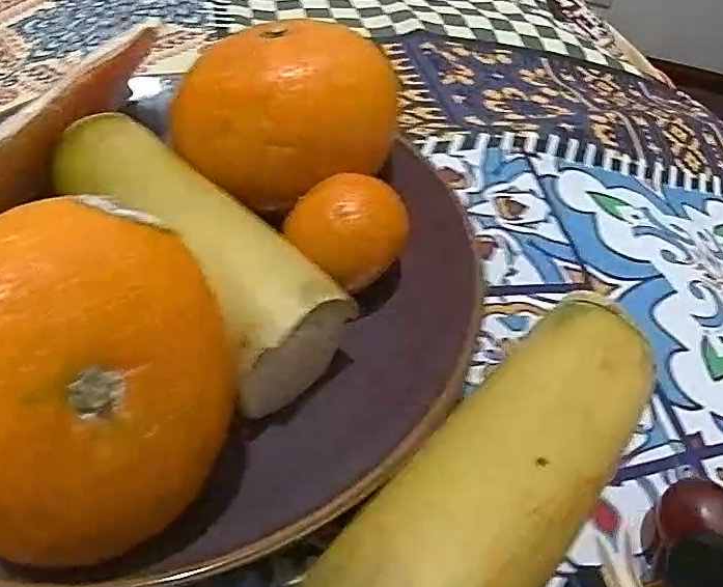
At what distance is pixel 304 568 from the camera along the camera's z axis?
0.398ft

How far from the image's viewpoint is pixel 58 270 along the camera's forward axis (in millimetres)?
88

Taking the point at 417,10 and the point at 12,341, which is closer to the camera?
the point at 12,341

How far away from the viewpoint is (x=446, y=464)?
0.113m

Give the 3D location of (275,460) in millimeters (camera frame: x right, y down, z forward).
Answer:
(-19, 35, 132)

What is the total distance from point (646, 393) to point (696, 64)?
208.7 cm

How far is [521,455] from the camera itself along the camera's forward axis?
112 millimetres

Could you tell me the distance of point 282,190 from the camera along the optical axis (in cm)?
17.1

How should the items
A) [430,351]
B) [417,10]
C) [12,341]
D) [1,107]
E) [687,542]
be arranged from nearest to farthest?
1. [12,341]
2. [687,542]
3. [430,351]
4. [1,107]
5. [417,10]

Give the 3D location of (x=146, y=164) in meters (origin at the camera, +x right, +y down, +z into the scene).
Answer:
(-0.057, -0.036, 0.161)

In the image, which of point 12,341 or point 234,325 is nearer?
point 12,341

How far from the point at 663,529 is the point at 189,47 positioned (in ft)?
0.920

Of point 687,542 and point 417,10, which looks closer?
point 687,542

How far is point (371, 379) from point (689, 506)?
79mm

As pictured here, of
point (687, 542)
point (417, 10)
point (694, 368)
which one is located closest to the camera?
point (687, 542)

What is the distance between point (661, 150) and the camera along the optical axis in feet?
0.885

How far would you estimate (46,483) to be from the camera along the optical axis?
0.273 feet

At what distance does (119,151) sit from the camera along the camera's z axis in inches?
6.45

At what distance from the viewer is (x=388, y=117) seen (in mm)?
182

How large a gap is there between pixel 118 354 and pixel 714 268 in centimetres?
21.1

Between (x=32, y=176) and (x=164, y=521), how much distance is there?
11.4 centimetres

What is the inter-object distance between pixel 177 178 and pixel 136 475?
8.9 centimetres

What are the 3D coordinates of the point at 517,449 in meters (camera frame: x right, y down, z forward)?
(0.029, 0.029, 0.113)
